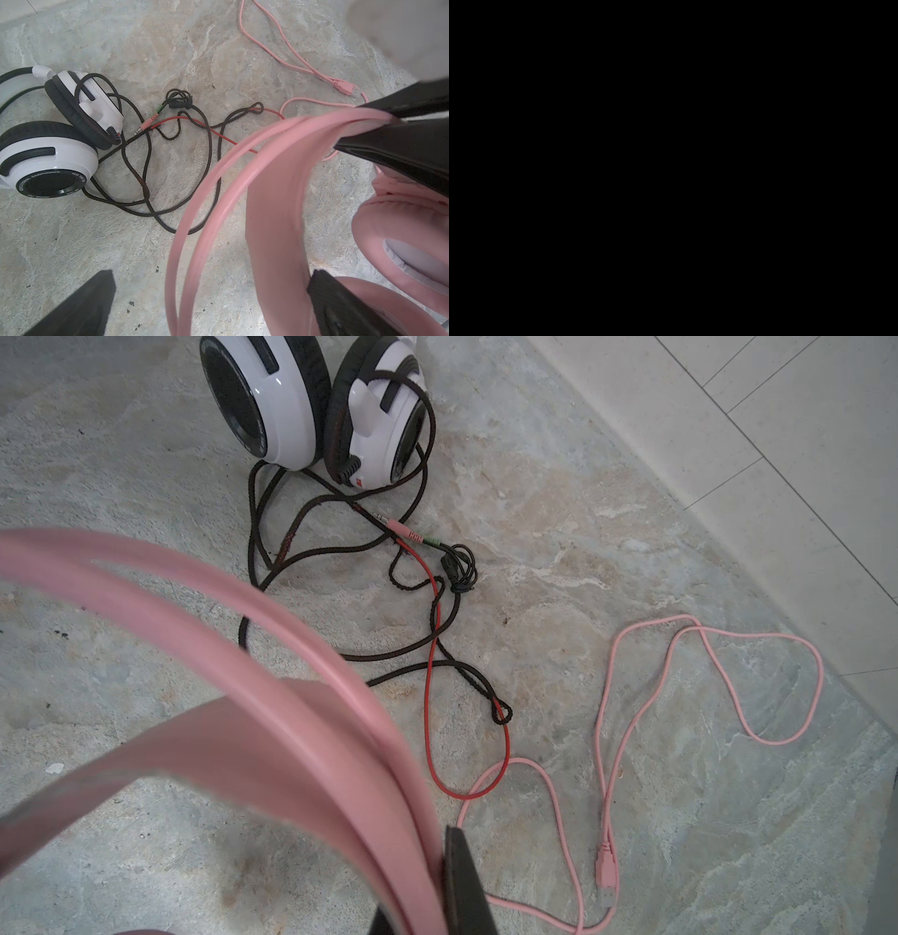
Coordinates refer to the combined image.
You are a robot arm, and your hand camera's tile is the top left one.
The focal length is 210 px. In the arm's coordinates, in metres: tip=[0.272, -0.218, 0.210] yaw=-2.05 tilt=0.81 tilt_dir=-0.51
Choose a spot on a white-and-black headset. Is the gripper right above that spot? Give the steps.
White-and-black headset: at (45, 158)
Going straight down, the gripper lands at: (205, 254)
Offset right in the image: about -0.170 m
Offset up in the image: about 0.094 m
Image right, in the arm's axes = (cos(yaw), sin(yaw)) = (cos(-2.05), sin(-2.05)) = (-0.461, -0.887)
Image up, in the arm's axes = (-sin(yaw), cos(yaw)) = (0.887, -0.461)
Move = offset right * image right + offset up * image up = -0.170 * (-0.461, -0.887) + 0.094 * (0.887, -0.461) = (0.162, 0.107) m
Target = tip + move = (0.272, -0.218) + (0.162, 0.107) = (0.434, -0.111) m
Length of the move = sqrt(0.162^2 + 0.107^2) = 0.194 m
Lined up (within 0.02 m)? 0.194 >= 0.02, so no
